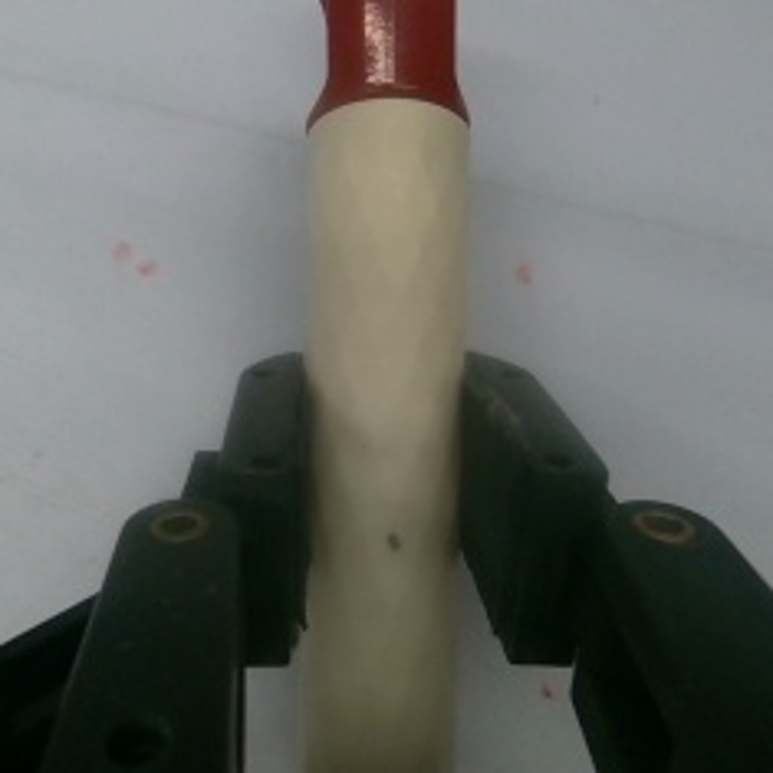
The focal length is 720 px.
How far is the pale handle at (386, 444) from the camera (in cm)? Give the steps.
Physical size ≈ 1.8 cm
Edges: (315, 443), (456, 445)
Size in the image = √((456 - 315)² + (445 - 443)²) = 141 px
Depth = focal length × physical size / size in the image = 720 × 1.8 / 141 = 9.2 cm
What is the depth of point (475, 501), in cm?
8.8
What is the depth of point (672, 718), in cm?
5.3
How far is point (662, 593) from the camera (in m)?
0.062
